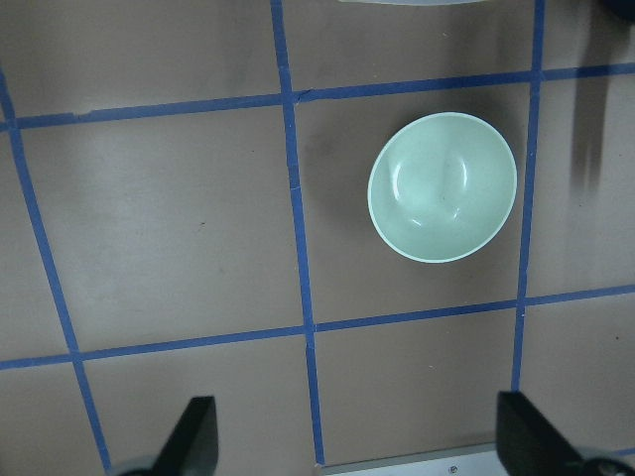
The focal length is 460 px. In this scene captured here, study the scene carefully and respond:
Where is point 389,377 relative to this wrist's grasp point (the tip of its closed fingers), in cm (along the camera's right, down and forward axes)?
(6.8, 10.1, 36.6)

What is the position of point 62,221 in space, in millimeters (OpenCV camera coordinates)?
(-244, -16, 436)

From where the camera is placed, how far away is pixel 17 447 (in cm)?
50.9

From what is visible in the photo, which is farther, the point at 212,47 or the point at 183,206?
the point at 183,206

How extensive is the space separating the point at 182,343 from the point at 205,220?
0.139m

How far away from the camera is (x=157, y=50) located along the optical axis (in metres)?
0.398

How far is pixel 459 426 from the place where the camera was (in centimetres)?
55.9

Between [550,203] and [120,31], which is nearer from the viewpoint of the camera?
[120,31]

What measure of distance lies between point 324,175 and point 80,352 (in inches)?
12.35

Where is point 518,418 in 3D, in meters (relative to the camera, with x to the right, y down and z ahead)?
(0.056, 0.051, 0.129)

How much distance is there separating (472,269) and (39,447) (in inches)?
20.39

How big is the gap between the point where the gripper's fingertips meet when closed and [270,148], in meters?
0.314

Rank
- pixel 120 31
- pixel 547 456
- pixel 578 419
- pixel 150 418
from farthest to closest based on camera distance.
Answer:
pixel 578 419
pixel 150 418
pixel 120 31
pixel 547 456

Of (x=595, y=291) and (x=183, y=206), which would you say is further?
(x=595, y=291)

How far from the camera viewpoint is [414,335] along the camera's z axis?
0.512m

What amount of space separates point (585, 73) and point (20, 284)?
0.585m

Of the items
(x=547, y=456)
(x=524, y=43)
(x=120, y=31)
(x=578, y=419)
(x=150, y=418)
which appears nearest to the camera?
(x=547, y=456)

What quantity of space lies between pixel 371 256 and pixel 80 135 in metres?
0.297

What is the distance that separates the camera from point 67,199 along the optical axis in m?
0.430

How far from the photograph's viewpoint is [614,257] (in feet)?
1.657

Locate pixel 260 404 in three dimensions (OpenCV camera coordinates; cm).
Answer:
(-6.7, 18.8, 52.1)

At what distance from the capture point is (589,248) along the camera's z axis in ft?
1.638

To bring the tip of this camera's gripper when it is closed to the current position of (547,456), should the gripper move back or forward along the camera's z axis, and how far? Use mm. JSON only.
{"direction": "back", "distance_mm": 48}

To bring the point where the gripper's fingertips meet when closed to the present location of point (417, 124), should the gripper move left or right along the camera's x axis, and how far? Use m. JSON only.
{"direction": "right", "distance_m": 0.075}

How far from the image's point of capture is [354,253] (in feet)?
1.559

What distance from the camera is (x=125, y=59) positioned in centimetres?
39.8

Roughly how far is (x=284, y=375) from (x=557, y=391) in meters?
0.331
